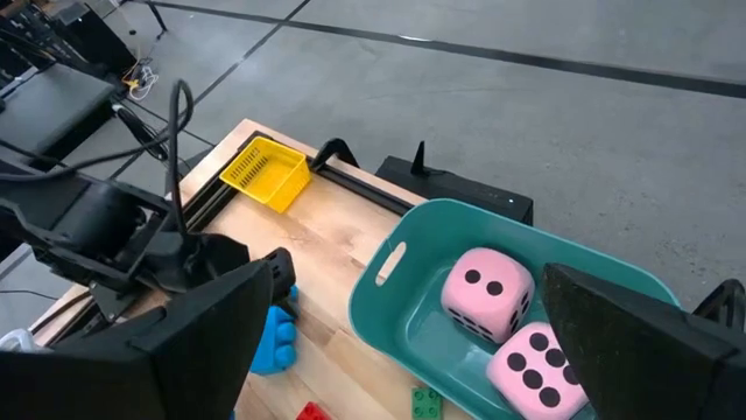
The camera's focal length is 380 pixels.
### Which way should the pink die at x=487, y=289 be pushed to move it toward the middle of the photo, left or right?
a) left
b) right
a) left

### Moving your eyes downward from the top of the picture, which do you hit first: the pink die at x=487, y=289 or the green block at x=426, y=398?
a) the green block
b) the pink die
b) the pink die

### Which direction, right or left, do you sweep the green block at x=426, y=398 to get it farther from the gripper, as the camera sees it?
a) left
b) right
b) right

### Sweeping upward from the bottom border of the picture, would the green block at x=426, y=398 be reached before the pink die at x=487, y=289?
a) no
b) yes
b) yes

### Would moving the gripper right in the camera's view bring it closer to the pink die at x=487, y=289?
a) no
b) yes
b) yes

